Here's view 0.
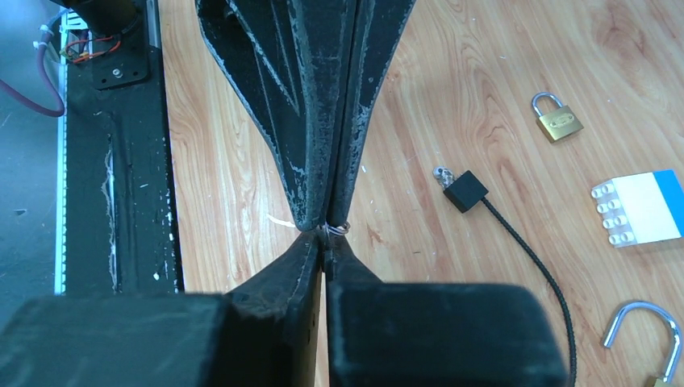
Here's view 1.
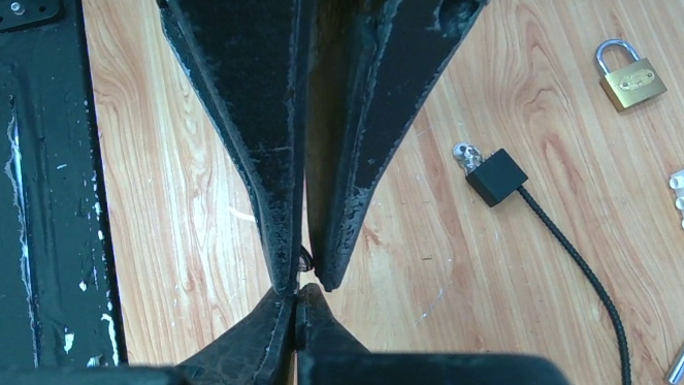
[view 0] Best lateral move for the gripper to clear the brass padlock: left.
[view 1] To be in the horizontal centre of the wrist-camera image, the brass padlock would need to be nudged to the left.
